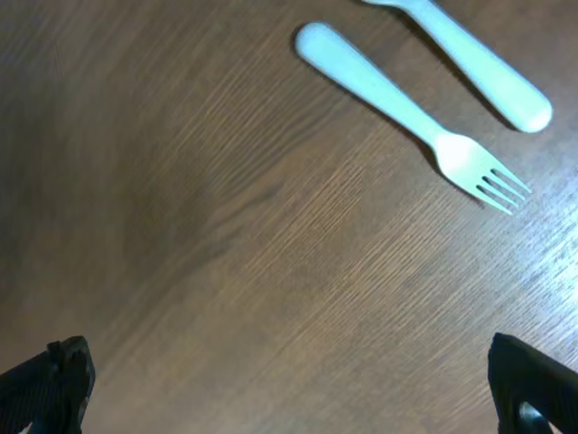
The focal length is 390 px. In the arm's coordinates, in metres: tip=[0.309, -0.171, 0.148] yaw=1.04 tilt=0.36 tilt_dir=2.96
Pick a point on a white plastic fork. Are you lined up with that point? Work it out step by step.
White plastic fork: pixel (470, 166)
Going straight down, the gripper lands at: (313, 249)
Gap right in the picture ≈ 0.091 m
Gap up in the picture ≈ 0.052 m
Picture right, in the arm's axes = (cos(yaw), sin(yaw)) = (cos(1.04), sin(1.04)) = (0.506, 0.862)
Picture up, in the arm's axes = (-sin(yaw), cos(yaw)) = (-0.862, 0.506)
Move = gap right * picture right + gap up * picture up = 0.091 * (0.506, 0.862) + 0.052 * (-0.862, 0.506) = (0.001, 0.105) m
Goal = tip + move = (0.309, -0.171) + (0.001, 0.105) = (0.310, -0.066) m
Distance to move = sqrt(0.001^2 + 0.105^2) = 0.105 m
Lined up (within 0.02 m)? 0.105 >= 0.02, so no
